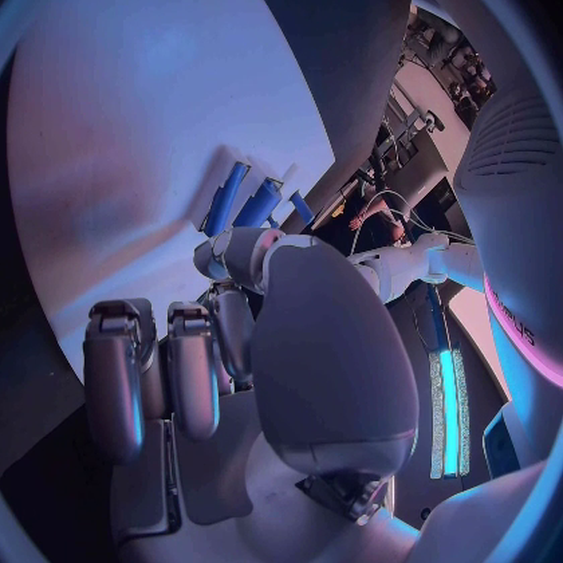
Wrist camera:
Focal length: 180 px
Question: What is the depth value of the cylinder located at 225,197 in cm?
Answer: It's 11.4 cm away.

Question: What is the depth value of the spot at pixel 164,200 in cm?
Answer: It's 9.1 cm away.

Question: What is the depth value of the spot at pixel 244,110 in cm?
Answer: It's 8.8 cm away.

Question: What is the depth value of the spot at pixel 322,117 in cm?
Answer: It's 15.6 cm away.

